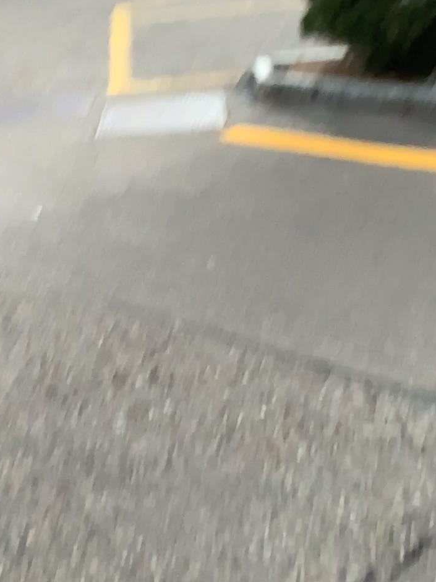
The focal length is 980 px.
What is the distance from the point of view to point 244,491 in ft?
8.02

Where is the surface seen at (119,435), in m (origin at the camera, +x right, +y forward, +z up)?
(-0.27, 2.71, -0.40)

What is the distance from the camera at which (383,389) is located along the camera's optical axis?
2.81m

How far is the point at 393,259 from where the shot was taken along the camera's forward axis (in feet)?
11.9

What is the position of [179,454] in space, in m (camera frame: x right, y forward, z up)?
(-0.10, 2.61, -0.43)

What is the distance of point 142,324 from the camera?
3.32 meters

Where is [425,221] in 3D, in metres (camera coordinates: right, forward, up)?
(0.81, 3.91, 0.27)

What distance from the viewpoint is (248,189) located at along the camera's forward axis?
4.44m

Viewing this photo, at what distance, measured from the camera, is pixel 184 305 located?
3.43 metres

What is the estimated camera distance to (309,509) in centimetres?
236

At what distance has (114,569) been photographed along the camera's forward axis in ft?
7.30

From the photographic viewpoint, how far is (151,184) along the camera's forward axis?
15.1 feet
